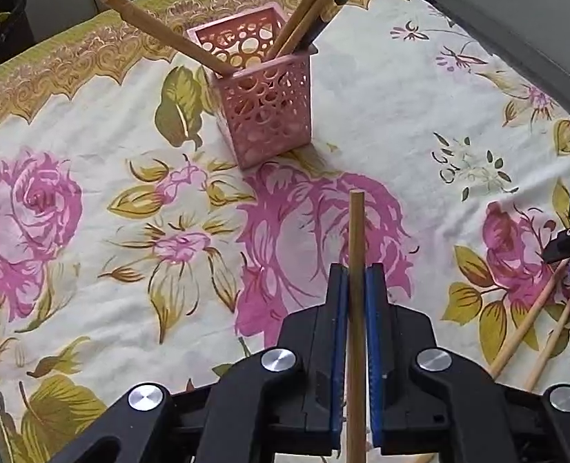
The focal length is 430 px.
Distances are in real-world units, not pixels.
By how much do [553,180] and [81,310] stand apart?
396 mm

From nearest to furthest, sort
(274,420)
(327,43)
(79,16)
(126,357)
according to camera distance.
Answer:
(274,420), (126,357), (327,43), (79,16)

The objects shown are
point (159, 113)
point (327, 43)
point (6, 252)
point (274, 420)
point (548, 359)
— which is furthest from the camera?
point (327, 43)

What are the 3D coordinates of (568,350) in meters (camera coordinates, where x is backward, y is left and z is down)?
(-0.238, -0.188, 0.090)

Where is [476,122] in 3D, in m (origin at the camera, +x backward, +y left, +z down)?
(-0.351, -0.174, -0.098)

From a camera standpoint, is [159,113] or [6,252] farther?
[159,113]

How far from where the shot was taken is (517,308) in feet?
0.859

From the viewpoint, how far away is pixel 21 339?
28.6 centimetres

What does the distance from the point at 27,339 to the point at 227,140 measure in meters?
0.236

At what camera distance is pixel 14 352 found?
28.0 centimetres

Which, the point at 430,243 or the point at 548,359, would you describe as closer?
the point at 548,359

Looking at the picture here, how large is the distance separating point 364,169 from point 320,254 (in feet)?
0.278

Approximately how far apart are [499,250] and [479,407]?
10.12 inches

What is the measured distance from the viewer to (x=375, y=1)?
46.4 centimetres

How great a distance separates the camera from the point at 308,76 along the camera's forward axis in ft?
0.964

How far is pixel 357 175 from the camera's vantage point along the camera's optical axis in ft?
1.106

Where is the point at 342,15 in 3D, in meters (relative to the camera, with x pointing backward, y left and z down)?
(-0.454, -0.062, -0.254)

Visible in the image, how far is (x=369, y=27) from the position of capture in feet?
1.437

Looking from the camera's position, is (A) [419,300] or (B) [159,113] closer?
(A) [419,300]

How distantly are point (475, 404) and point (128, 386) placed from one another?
0.258 metres

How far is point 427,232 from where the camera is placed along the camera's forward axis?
30.2 centimetres

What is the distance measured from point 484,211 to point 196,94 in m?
0.290

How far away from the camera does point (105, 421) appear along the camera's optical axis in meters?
0.060
